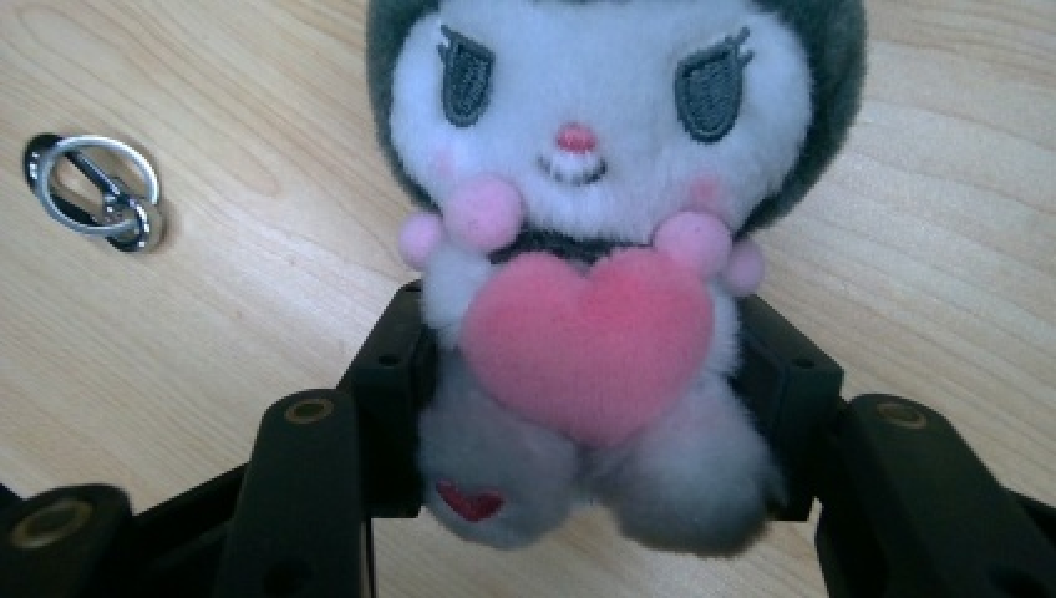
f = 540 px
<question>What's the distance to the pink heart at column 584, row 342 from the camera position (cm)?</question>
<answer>About 6 centimeters</answer>
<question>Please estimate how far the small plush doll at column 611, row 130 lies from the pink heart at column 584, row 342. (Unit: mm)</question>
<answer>About 23 millimeters</answer>
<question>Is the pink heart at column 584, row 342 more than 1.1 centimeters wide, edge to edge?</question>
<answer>Yes</answer>
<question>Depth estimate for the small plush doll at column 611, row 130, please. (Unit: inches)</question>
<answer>About 2 inches</answer>
